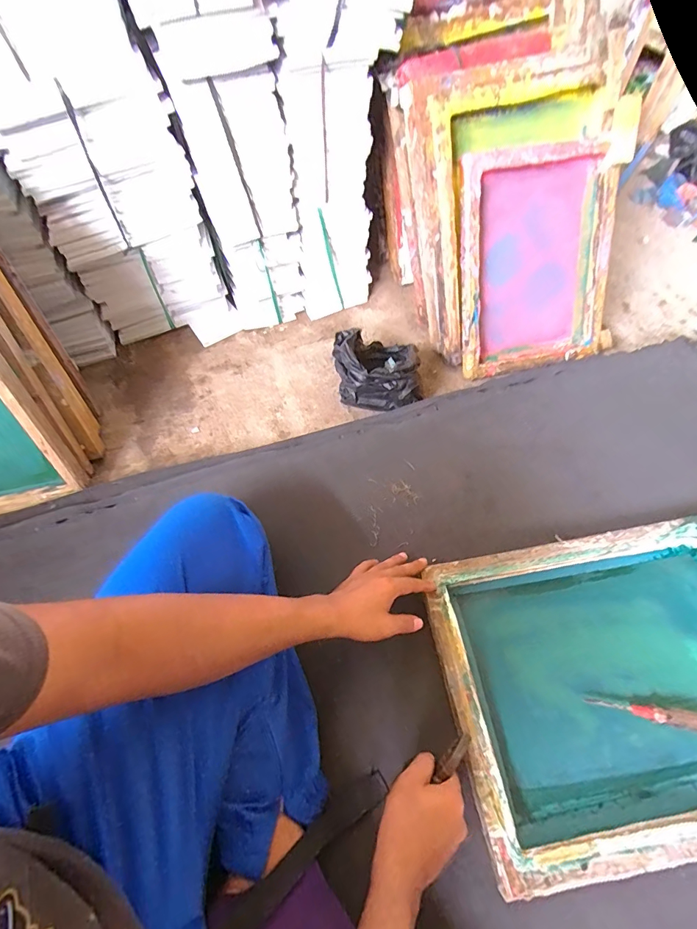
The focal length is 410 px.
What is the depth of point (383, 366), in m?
0.768
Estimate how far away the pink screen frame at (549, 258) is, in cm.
81.3
